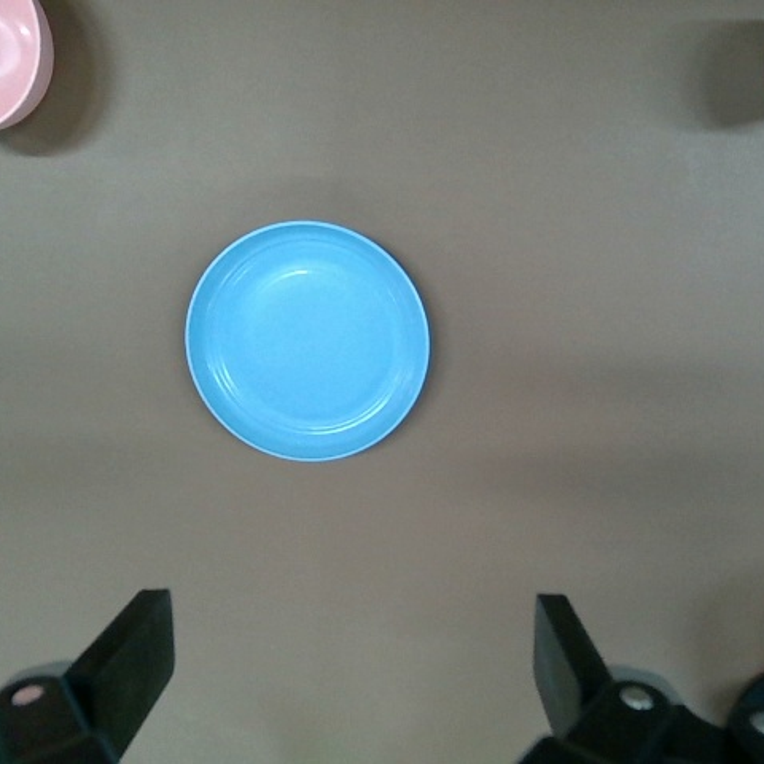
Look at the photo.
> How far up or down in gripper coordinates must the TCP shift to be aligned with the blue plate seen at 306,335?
6.0 centimeters up
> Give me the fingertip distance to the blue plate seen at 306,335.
37.4 centimeters
